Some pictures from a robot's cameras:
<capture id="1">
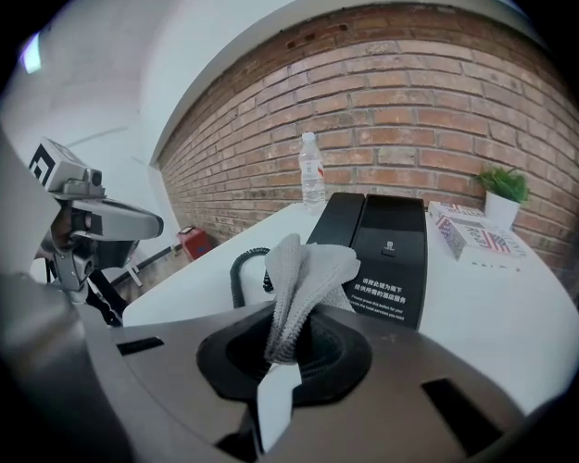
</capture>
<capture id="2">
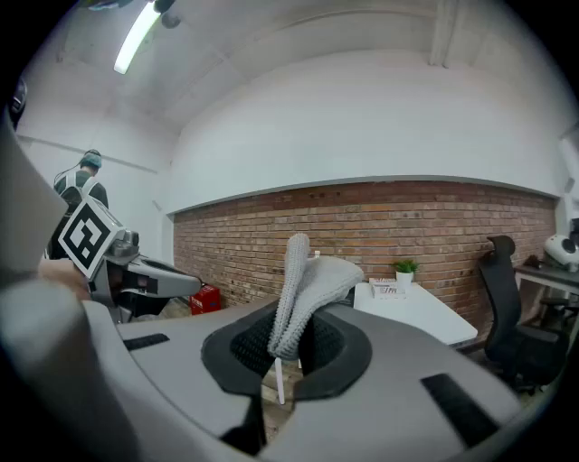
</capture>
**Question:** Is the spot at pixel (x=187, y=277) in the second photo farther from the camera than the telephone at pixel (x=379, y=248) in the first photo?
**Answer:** yes

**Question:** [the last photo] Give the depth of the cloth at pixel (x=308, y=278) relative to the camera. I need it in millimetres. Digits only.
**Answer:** 100

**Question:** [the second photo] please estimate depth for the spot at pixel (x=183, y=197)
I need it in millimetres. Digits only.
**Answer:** 1539

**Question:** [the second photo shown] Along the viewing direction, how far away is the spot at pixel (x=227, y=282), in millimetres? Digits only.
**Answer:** 1313

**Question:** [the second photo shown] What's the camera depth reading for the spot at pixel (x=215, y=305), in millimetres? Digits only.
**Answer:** 1195

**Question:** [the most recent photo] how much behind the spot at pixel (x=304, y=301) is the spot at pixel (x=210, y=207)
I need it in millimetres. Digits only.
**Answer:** 1409

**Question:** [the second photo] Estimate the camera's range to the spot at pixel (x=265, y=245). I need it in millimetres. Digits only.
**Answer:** 1147

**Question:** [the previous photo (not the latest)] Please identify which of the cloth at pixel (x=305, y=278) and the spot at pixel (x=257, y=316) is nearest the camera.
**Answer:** spot at pixel (x=257, y=316)

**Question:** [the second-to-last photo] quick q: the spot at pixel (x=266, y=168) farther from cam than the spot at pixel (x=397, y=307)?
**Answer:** yes

